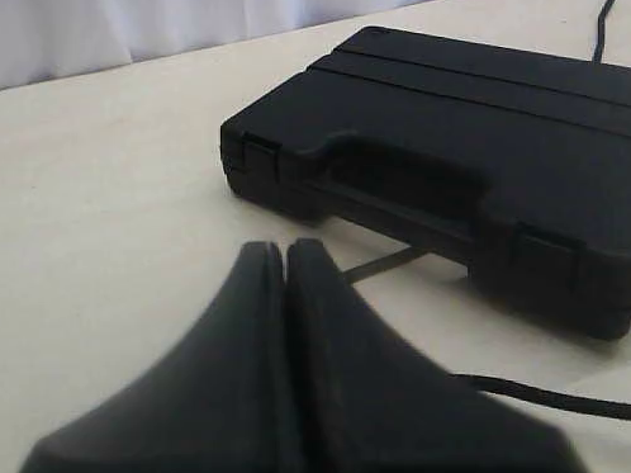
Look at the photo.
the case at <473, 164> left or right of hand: right
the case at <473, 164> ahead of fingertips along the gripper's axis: 0.231 m
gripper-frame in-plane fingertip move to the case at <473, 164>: right: 0.109 m / down: 0.062 m
